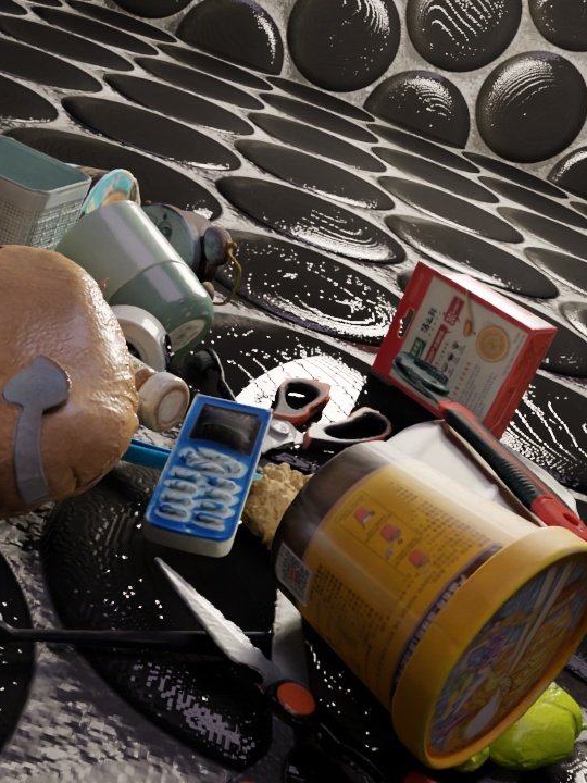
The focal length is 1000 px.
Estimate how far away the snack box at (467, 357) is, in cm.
86.5
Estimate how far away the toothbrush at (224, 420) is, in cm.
71.4
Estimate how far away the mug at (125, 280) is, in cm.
75.0
